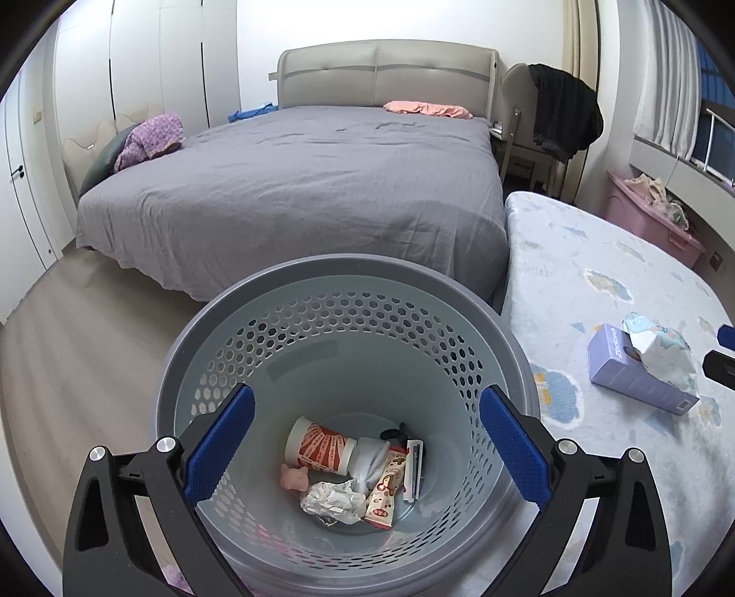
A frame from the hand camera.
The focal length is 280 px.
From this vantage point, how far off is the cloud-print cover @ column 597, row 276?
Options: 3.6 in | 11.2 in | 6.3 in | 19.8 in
11.2 in
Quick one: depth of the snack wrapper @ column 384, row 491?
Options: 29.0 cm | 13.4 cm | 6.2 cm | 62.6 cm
29.0 cm
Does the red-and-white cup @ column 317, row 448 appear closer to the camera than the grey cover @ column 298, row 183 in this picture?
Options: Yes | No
Yes
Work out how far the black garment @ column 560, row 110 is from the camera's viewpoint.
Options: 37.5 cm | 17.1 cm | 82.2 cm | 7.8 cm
82.2 cm
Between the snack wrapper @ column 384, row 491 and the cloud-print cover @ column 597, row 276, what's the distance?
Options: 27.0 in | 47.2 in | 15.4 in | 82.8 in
15.4 in
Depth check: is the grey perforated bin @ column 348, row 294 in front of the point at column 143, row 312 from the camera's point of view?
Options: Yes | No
Yes
